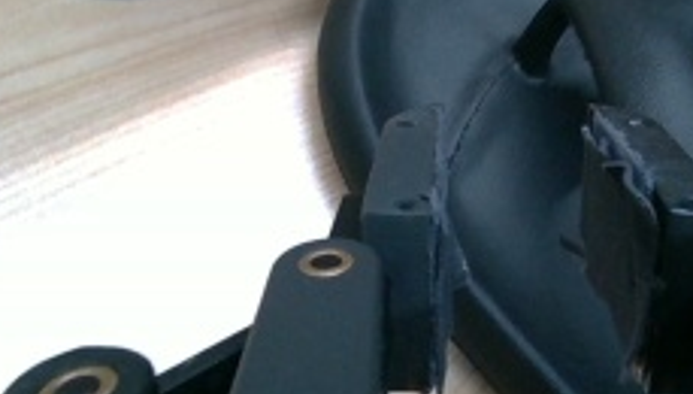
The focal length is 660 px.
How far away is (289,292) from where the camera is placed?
0.07 metres

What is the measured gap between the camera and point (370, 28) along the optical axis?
17.9cm

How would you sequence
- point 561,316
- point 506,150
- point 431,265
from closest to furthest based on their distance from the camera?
point 431,265, point 561,316, point 506,150

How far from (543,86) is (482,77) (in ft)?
0.06

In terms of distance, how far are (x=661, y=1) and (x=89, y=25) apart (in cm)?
15.1

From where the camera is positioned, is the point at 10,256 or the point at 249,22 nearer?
the point at 10,256

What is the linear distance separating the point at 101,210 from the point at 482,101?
0.10 meters

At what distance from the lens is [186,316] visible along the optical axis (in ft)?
0.54

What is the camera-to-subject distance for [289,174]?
0.18 metres

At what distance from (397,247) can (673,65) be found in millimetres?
101

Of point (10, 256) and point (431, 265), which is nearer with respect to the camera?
point (431, 265)

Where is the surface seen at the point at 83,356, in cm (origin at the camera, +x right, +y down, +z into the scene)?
(-2.4, 1.5, 6.7)

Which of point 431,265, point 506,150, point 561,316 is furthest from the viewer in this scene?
point 506,150

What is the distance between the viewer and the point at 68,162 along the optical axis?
0.565 ft

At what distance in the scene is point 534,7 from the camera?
195 mm

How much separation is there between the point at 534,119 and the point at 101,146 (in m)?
0.12

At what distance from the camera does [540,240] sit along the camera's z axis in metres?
0.17

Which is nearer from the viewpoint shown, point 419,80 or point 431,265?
point 431,265

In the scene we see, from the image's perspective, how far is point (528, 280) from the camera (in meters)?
0.16

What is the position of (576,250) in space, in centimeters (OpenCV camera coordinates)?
(6.2, 1.4, 17.0)

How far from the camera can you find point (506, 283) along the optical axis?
0.513 feet

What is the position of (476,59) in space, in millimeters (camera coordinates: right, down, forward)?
(38, -40, 185)

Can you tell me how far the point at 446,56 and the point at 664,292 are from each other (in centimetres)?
11.9
